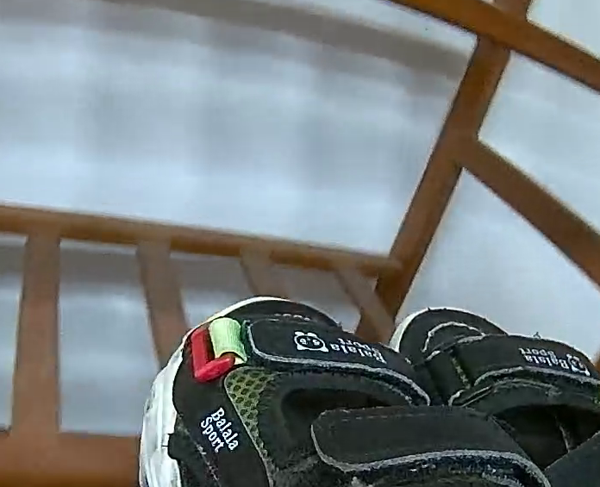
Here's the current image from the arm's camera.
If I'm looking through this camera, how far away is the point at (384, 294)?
The point at (384, 294) appears at a camera distance of 51.6 centimeters.
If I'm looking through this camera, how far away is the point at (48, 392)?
The point at (48, 392) appears at a camera distance of 25.6 centimeters.
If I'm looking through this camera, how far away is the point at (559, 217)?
The point at (559, 217) appears at a camera distance of 35.1 centimeters.
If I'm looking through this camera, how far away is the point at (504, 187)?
The point at (504, 187) appears at a camera distance of 40.3 centimeters.
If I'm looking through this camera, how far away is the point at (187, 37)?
The point at (187, 37) appears at a camera distance of 41.2 centimeters.
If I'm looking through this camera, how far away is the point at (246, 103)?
The point at (246, 103) appears at a camera distance of 44.4 centimeters.
